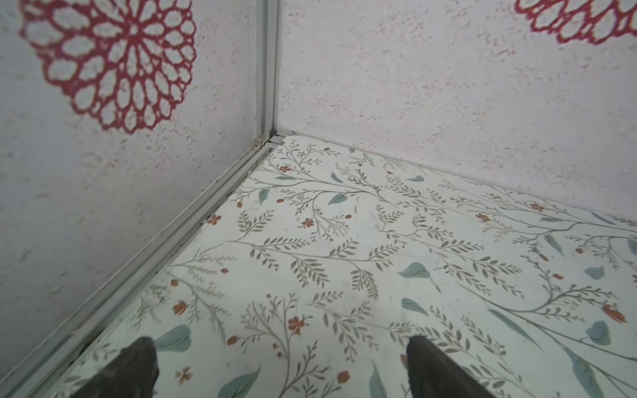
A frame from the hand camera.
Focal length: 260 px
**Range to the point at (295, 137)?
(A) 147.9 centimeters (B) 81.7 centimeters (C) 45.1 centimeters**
C

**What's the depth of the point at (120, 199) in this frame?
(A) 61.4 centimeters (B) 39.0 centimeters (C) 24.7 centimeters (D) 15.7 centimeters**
C

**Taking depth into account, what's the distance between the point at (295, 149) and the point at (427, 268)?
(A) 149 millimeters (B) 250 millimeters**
B

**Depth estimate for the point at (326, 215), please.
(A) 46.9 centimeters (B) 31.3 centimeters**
B

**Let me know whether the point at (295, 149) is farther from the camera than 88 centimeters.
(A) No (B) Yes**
A

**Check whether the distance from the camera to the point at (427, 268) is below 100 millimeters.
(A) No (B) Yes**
A

